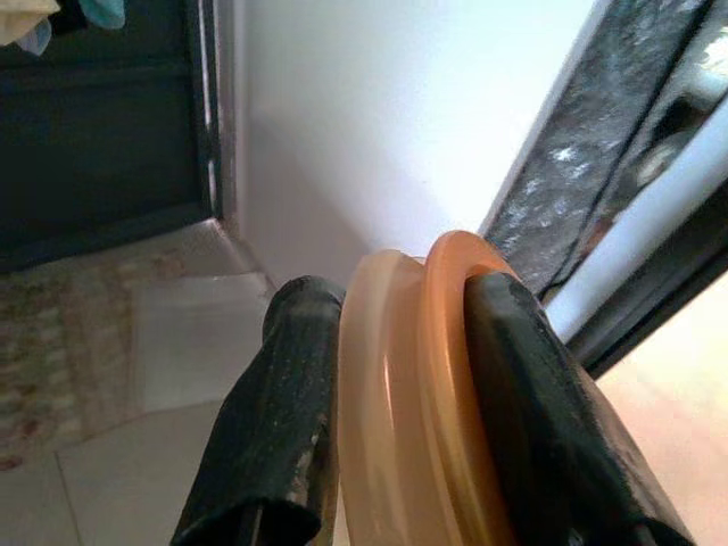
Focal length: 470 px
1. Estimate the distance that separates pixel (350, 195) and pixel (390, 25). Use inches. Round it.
Just about 10 in.
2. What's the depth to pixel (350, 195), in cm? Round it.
Its depth is about 69 cm.
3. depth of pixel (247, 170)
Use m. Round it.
The depth is 0.98 m.
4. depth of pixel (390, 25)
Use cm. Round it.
Depth: 49 cm.
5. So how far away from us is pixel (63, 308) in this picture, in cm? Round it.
It's about 96 cm away.
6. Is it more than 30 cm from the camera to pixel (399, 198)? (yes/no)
yes
